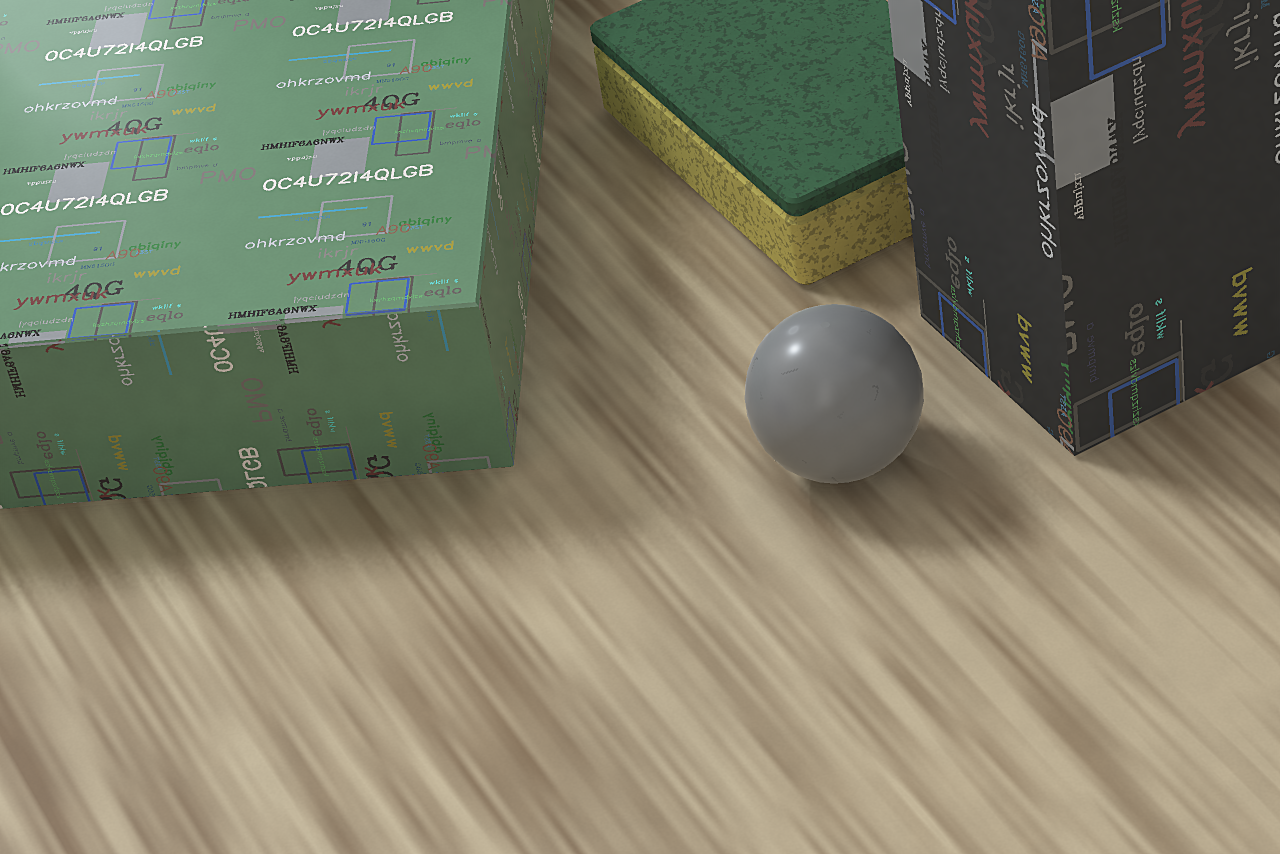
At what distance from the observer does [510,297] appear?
32.79 inches

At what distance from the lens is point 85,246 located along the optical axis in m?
0.82

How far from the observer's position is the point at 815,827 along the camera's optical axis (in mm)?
712

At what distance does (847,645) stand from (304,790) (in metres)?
0.13

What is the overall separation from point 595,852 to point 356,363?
14.6 cm

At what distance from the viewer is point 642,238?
0.88 metres

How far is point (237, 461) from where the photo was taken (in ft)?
2.68

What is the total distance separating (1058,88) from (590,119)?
22.9 centimetres

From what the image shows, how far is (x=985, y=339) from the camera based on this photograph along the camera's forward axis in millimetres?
807

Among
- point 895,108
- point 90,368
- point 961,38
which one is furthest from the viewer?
point 895,108

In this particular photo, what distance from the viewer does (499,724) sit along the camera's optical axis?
29.48 inches

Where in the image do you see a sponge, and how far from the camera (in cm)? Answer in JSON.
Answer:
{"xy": [769, 117], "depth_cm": 86.2}

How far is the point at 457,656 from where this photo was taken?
0.77 m

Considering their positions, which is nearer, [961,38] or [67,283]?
[961,38]

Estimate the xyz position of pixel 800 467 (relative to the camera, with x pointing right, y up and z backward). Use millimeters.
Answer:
(38, -10, -778)

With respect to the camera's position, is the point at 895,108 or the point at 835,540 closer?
the point at 835,540

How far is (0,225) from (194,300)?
67 millimetres

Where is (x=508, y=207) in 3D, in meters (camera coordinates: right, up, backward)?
(-0.034, 0.056, -0.842)
